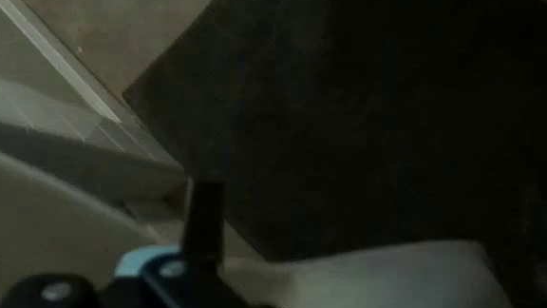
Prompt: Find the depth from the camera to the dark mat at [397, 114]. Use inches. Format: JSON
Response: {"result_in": 42.3}

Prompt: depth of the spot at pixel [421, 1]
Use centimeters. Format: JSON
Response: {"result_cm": 108.2}

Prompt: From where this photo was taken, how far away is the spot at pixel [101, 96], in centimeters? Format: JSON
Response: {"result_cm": 116.1}

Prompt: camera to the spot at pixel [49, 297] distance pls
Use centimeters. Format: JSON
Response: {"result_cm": 11.0}

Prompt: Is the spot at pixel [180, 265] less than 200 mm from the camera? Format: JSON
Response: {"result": true}

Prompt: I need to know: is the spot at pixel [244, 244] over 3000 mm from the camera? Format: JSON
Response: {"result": false}

